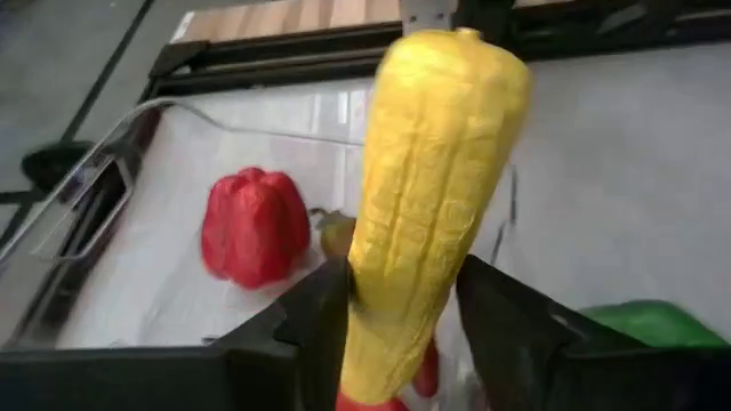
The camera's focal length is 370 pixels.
(1) Answer this for the image: the spot at column 515, row 61 closer to the camera than the spot at column 490, row 21?
(A) No
(B) Yes
Solution: (B) Yes
(2) distance camera the yellow corn cob @ column 428, row 182
(A) 1.9 inches
(B) 3.3 inches
Solution: (B) 3.3 inches
(3) For this image, determine the depth of the spot at column 492, row 99.
(A) 2.9 inches
(B) 4.3 inches
(C) 6.3 inches
(D) 9.3 inches
Solution: (A) 2.9 inches
(4) Could you estimate how much farther the spot at column 126, row 138 is from the camera than the spot at column 377, row 154?
(A) 15.9 inches
(B) 10.5 inches
(C) 24.0 inches
(D) 6.9 inches
Solution: (B) 10.5 inches
(5) Let me know the depth of the spot at column 584, row 264.
(A) 43.9 inches
(B) 20.8 inches
(C) 9.9 inches
(D) 4.7 inches
Solution: (C) 9.9 inches
(6) For the log: distance between the yellow corn cob @ column 428, row 182 and the spot at column 377, row 154?
Solution: 0.5 inches.
